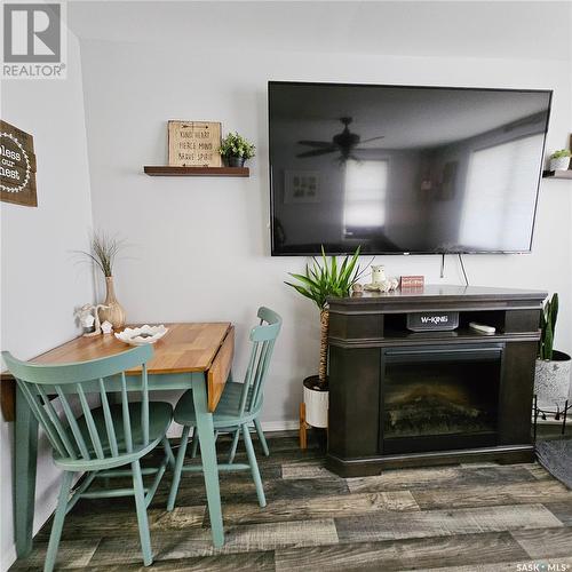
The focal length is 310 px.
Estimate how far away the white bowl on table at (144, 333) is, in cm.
164.5
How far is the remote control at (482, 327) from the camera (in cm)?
179.7
